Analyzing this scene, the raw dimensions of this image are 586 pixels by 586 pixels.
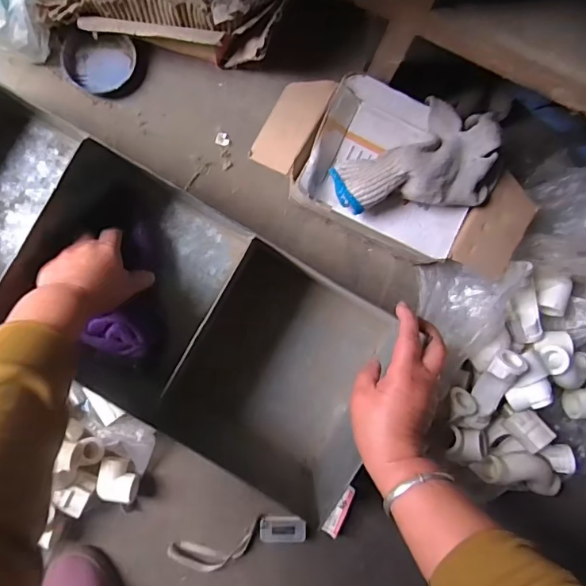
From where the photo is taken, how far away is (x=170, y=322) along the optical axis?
537 millimetres

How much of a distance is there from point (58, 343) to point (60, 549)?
0.337m

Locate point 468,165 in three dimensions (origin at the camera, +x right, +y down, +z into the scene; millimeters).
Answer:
(158, -116, 423)

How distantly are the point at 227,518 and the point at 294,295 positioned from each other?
0.268 metres

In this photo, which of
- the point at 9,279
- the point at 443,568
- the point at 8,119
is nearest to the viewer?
the point at 443,568

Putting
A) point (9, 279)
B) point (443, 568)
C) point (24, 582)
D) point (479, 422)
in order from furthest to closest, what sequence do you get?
point (479, 422) > point (9, 279) > point (443, 568) > point (24, 582)

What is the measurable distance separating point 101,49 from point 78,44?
0.031 metres

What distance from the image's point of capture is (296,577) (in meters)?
0.545

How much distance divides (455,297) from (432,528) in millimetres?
237

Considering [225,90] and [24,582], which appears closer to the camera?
[24,582]

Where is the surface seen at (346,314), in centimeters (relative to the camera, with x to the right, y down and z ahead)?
(6.1, 2.4, 54.5)

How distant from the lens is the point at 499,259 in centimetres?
46.8

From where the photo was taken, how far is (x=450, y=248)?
0.459 metres

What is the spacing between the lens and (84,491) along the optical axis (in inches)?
19.78

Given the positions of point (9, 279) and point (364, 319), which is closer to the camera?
point (9, 279)

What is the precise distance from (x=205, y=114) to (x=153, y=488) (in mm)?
442

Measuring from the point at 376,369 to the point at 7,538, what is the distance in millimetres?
302

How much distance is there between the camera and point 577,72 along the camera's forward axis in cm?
34.4

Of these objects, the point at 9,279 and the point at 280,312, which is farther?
the point at 280,312

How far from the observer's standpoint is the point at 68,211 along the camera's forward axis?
0.428 m

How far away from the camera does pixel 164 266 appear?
53.8 cm

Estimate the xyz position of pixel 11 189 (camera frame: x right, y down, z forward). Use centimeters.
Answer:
(-33.2, -12.2, 52.7)

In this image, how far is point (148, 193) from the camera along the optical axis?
20.60 inches
